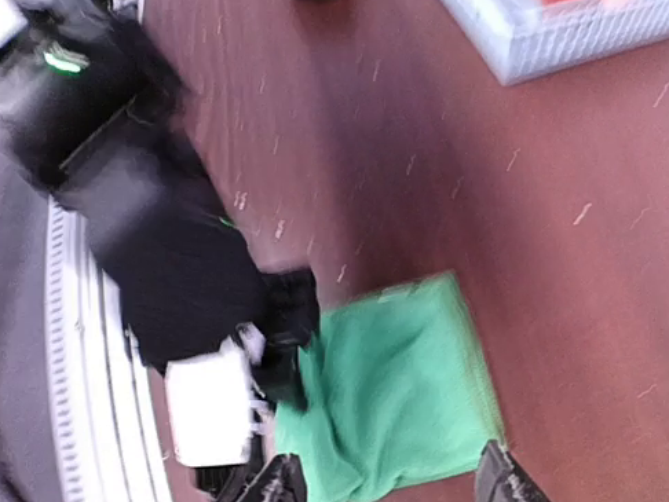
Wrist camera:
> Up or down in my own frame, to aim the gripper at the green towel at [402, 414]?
down
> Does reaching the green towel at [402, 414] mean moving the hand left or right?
right
